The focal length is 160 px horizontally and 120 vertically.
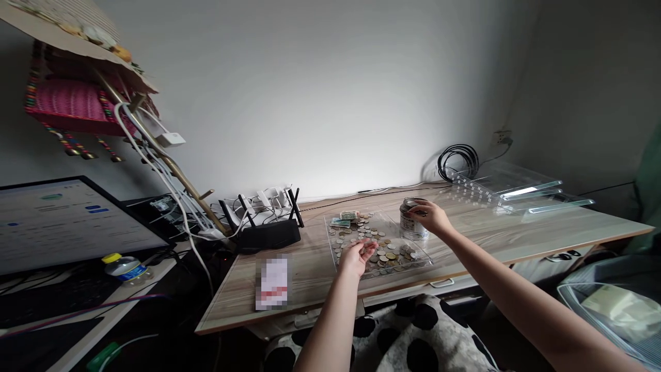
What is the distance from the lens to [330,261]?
1.554 feet

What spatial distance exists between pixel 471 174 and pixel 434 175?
0.206 m

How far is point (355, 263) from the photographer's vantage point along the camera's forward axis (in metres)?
0.378

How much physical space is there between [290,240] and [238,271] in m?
0.176

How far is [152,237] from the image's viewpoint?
0.547 metres

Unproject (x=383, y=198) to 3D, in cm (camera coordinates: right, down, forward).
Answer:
(25.1, 9.6, 87.1)

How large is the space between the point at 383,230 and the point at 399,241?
2.80 inches

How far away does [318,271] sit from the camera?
448mm

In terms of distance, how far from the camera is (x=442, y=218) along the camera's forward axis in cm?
39.5

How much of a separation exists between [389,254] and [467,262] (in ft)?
0.625

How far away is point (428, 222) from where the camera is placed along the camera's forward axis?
40.0 cm

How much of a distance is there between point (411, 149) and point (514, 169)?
1.935 feet

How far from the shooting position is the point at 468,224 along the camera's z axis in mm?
582

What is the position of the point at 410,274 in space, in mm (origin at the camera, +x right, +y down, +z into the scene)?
(188, 305, 414)

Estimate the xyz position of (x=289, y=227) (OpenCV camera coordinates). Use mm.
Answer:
(-182, 220, 620)

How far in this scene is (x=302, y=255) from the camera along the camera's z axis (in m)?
0.509

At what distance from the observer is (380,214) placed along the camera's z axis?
69.2 cm

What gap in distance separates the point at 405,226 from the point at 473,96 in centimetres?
99.2
